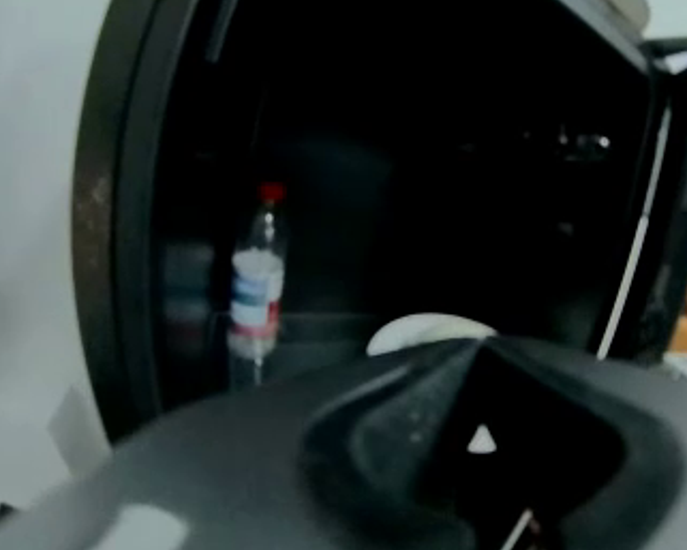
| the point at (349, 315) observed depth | 513 mm |
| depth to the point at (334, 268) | 482 mm |
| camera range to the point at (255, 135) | 388 mm |
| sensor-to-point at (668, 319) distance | 187 mm |
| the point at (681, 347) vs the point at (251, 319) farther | the point at (681, 347) |
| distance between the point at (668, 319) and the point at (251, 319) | 443 mm |
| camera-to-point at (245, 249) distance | 407 mm |
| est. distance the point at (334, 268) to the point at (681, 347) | 1175 mm |
